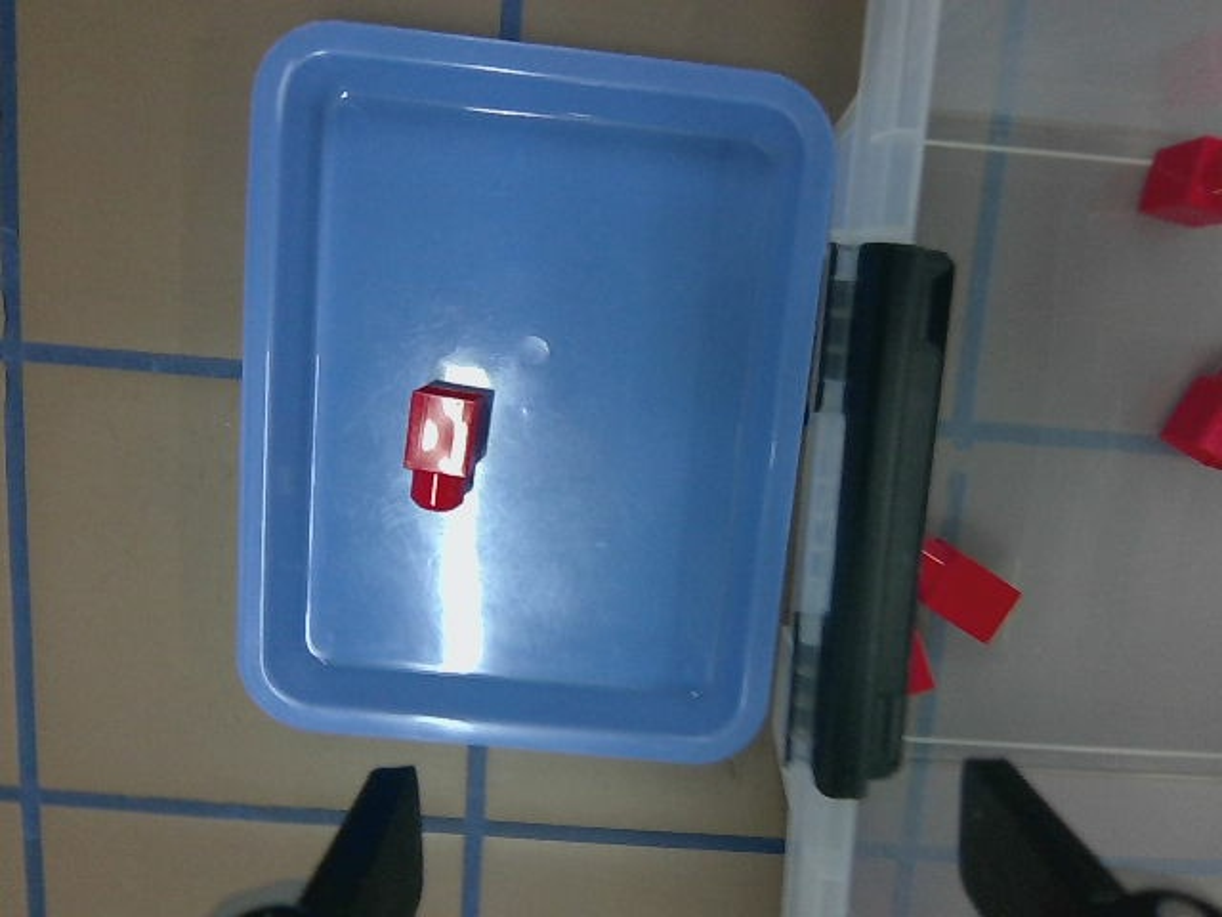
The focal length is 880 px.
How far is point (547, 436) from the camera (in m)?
0.43
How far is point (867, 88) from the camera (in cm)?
30.1
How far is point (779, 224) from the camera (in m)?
0.40
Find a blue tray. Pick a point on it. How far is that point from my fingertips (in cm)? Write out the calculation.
Where the fingertips would meet: pixel (684, 779), depth ≈ 16.0 cm
Blue tray: pixel (629, 251), depth ≈ 41.7 cm
Forward = object depth - fingertip depth = 41.7 - 16.0 = 25.7 cm
Right of the fingertips ≈ -0.7 cm
Down from the fingertips ≈ -15.6 cm
Total distance = sqrt(forward^2 + right^2 + down^2) = sqrt(25.7^2 + (-0.7)^2 + (-15.6)^2) = 30.1 cm
